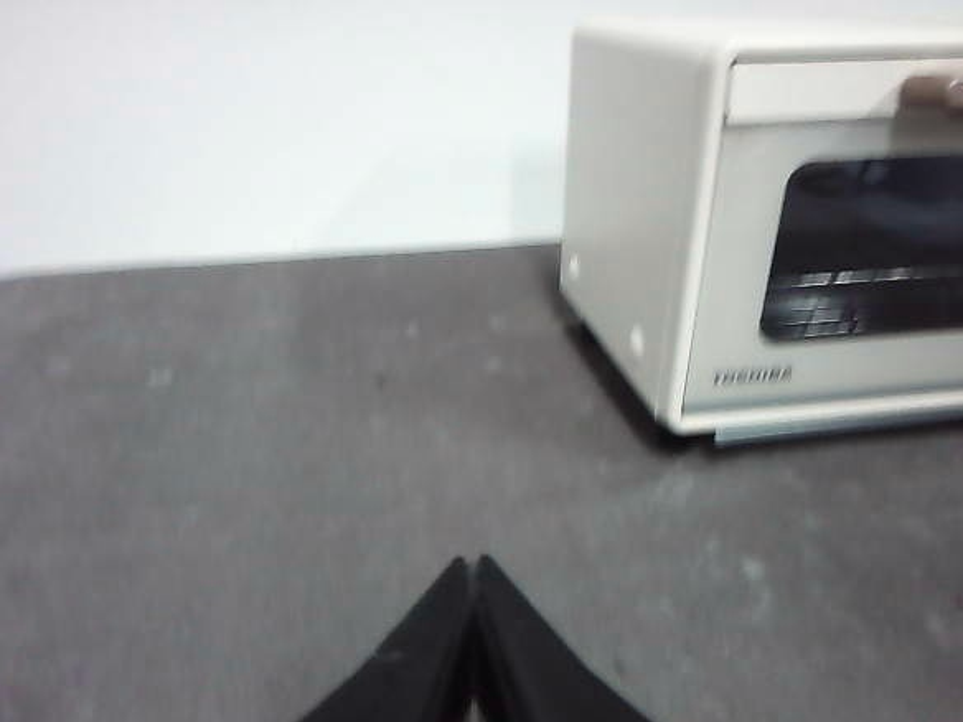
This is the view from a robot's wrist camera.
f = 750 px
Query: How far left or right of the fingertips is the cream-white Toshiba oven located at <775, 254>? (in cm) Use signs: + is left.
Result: -13
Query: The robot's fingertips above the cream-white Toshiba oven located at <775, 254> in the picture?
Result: no
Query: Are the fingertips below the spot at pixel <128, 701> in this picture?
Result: no
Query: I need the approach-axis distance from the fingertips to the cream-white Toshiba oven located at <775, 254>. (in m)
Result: 0.23
